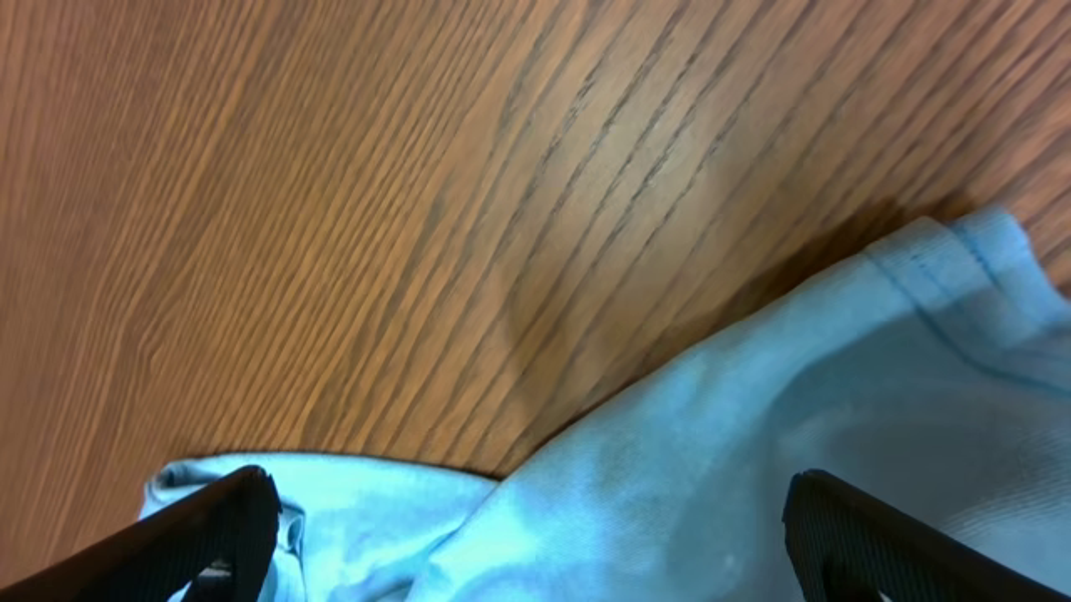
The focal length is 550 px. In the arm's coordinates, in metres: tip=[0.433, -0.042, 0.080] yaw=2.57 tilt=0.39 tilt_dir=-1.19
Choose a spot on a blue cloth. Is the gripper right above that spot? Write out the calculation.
Blue cloth: at (891, 382)
Where the gripper would land: (617, 354)
Offset right in the picture ≈ 0.076 m
Offset up in the picture ≈ 0.002 m
Picture right, in the arm's axes = (cos(yaw), sin(yaw)) = (cos(2.57), sin(2.57)) = (-0.841, 0.541)
Picture up, in the arm's axes = (-sin(yaw), cos(yaw)) = (-0.541, -0.841)
Move = offset right * picture right + offset up * picture up = 0.076 * (-0.841, 0.541) + 0.002 * (-0.541, -0.841) = (-0.065, 0.039) m
New position = tip + move = (0.433, -0.042) + (-0.065, 0.039) = (0.368, -0.003) m
Distance to move = sqrt((-0.065)^2 + 0.039^2) = 0.076 m
Lined up (within 0.02 m)? 0.076 >= 0.02, so no
